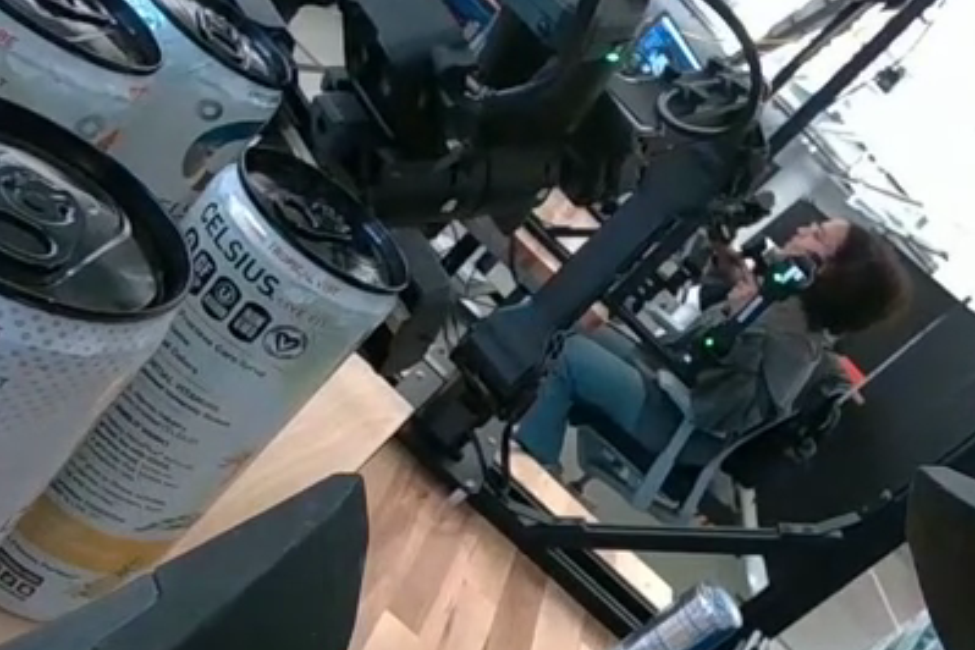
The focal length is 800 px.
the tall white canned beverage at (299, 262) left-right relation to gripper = Left
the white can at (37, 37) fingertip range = 16.9 centimeters
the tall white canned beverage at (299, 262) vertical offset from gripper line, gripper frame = Up 1.6 centimeters
